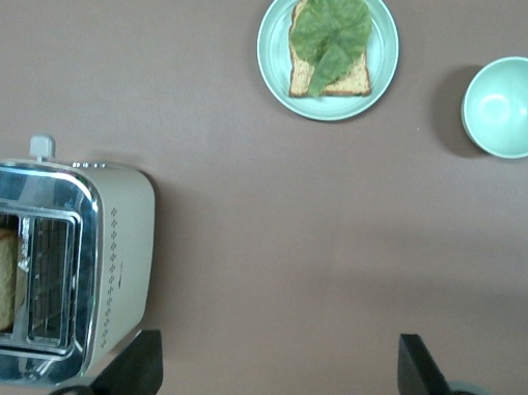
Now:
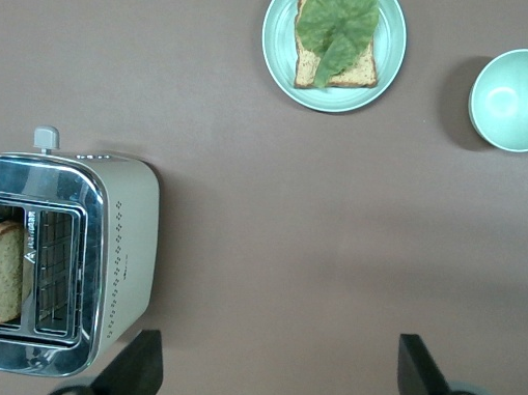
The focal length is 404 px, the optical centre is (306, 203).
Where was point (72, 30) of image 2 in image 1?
[69, 42]
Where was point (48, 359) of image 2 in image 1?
[41, 372]
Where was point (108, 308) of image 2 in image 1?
[102, 317]
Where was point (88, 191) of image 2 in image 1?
[83, 198]
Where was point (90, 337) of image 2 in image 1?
[83, 347]
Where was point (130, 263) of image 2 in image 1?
[125, 271]
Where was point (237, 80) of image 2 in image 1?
[232, 89]
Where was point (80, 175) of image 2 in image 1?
[75, 183]
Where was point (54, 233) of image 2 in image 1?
[48, 241]
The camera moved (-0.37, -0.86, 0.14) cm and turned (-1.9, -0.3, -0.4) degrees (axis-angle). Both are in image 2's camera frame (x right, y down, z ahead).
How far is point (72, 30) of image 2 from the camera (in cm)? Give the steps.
In image 1: (69, 42)
Lens distortion: small
Corrected for the turn = (69, 42) rotated by (1.9, 0.3, 0.4) degrees = (70, 25)
Parallax in y = 25 − 30 = -5 px, too small to triangulate
Estimated depth ≈ 57.8 cm
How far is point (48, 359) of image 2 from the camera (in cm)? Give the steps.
In image 1: (41, 372)
Lens distortion: small
Corrected for the turn = (41, 372) rotated by (1.9, 0.3, 0.4) degrees = (46, 354)
Parallax in y = 354 − 359 = -5 px, too small to triangulate
Estimated depth ≈ 45.6 cm
